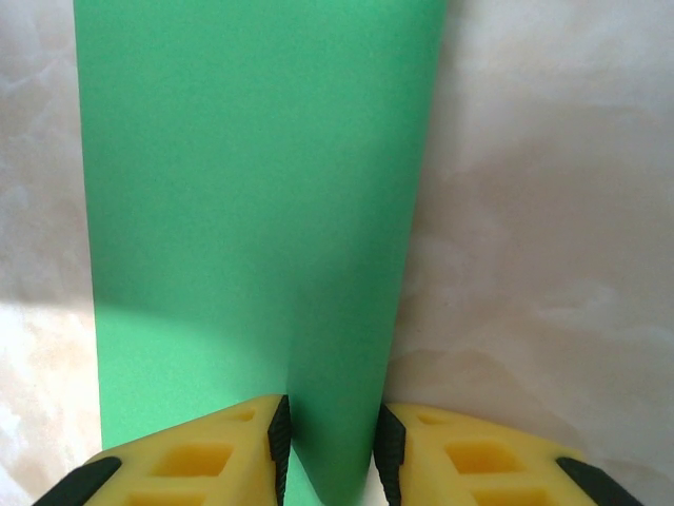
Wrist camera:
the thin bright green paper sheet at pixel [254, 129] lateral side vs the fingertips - left
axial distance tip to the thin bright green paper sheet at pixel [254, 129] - 0.02 metres
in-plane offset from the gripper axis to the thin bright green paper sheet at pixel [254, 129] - left 0.02 metres and up 0.06 metres
